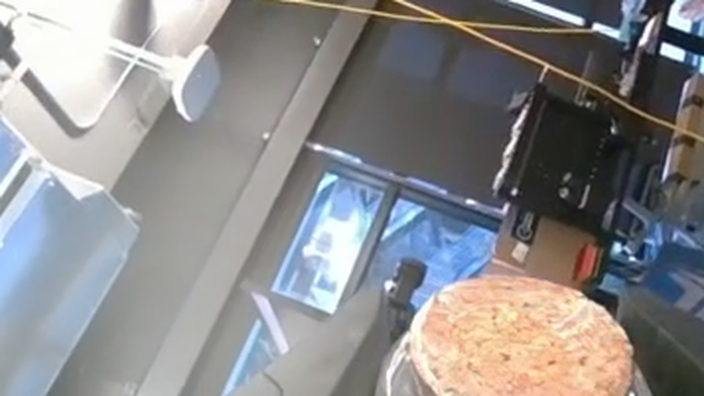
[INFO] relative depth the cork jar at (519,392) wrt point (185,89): -2.52 metres.
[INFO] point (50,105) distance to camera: 3.00 metres.
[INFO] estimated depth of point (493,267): 2.36 metres.
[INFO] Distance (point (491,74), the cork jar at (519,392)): 3.98 metres.
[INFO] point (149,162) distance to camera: 3.76 metres.
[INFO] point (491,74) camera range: 3.89 metres.
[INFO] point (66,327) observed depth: 2.94 metres.
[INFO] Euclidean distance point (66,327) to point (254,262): 1.02 metres.
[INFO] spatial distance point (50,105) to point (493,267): 2.04 metres.
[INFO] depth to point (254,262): 3.66 metres.
